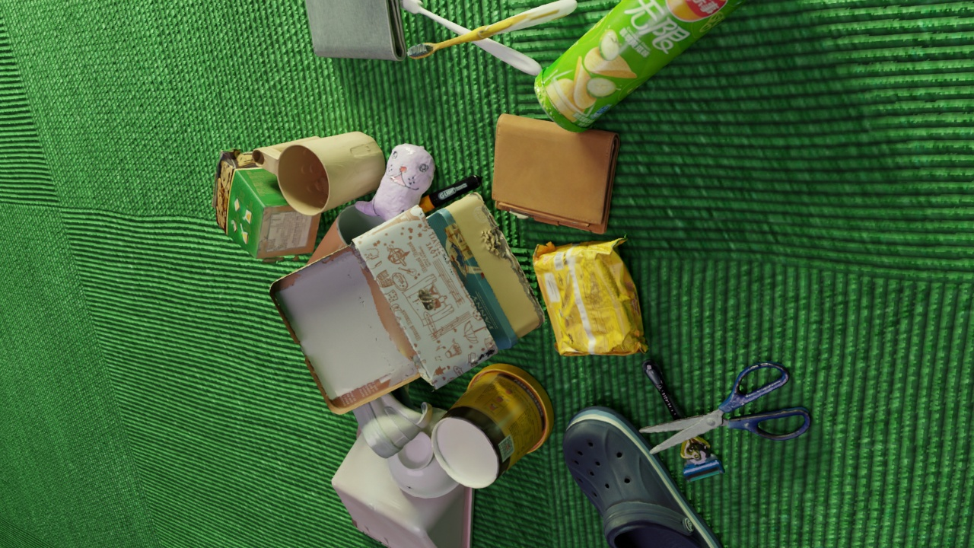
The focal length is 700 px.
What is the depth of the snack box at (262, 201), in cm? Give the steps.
Edges: (218, 163), (312, 251)
Physical size ≈ 16.3 cm
Apparent size = √((312 - 218)² + (251 - 163)²) = 129 px
Depth = focal length × physical size / apparent size = 700 × 16.3 / 129 = 88.4 cm
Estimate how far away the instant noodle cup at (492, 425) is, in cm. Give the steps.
Edges: (538, 381), (447, 473)
Physical size ≈ 15.4 cm
Apparent size = √((538 - 447)² + (473 - 381)²) = 129 px
Depth = focal length × physical size / apparent size = 700 × 15.4 / 129 = 83.6 cm
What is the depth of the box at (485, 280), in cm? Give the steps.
Edges: (451, 203), (526, 335)
Physical size ≈ 16.9 cm
Apparent size = √((526 - 451)² + (335 - 203)²) = 152 px
Depth = focal length × physical size / apparent size = 700 × 16.9 / 152 = 77.8 cm
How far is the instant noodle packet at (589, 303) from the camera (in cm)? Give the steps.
Edges: (577, 244), (601, 355)
Physical size ≈ 12.0 cm
Apparent size = √((601 - 577)² + (355 - 244)²) = 114 px
Depth = focal length × physical size / apparent size = 700 × 12.0 / 114 = 73.7 cm
